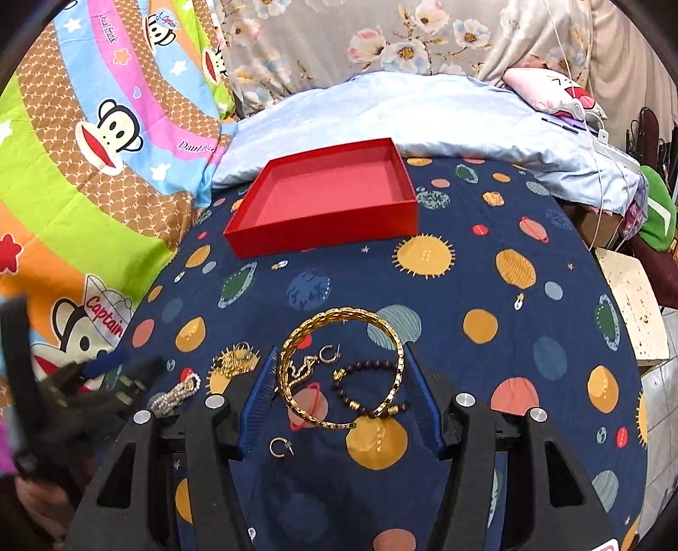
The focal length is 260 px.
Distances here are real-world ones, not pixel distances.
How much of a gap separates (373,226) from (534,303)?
198 mm

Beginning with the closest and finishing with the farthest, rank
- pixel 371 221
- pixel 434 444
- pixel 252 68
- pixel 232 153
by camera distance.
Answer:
1. pixel 434 444
2. pixel 371 221
3. pixel 232 153
4. pixel 252 68

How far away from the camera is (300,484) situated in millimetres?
157

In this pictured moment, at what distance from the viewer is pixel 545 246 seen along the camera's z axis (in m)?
0.254

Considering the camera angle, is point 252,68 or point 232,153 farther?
point 252,68

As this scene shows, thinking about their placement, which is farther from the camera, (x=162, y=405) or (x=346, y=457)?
(x=162, y=405)

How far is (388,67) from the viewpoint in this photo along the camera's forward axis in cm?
85.9

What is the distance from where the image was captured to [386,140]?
424 millimetres

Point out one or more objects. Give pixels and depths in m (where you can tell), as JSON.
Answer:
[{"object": "navy planet-print cloth", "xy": [487, 296], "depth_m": 0.230}, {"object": "monkey-print blanket", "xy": [85, 169]}, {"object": "pale blue quilt", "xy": [423, 114], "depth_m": 0.556}, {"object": "dark bead bracelet", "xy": [373, 391]}, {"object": "gold bangle", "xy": [339, 368]}, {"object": "gold earring", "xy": [281, 446], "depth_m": 0.180}]

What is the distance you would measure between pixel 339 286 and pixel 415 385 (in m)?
0.195

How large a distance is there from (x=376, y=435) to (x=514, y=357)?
13.4 cm

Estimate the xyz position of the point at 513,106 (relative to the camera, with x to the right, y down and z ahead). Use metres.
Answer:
(0.615, -0.636, 0.617)

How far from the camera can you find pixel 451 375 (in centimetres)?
19.1

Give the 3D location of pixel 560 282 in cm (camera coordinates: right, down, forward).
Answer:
(24.4, -0.3, 21.6)

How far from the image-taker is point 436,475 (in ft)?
0.469

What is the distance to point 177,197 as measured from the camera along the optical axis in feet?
1.515

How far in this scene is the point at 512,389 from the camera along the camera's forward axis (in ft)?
0.552

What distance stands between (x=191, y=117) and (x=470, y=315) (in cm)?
86.4
